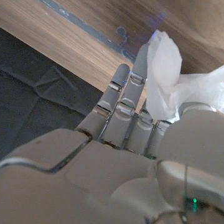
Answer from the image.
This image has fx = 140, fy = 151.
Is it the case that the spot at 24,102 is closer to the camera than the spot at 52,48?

Nope

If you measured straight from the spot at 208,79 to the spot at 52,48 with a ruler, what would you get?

12.6 inches

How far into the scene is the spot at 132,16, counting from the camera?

4.6 inches

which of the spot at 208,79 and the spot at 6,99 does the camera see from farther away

The spot at 6,99

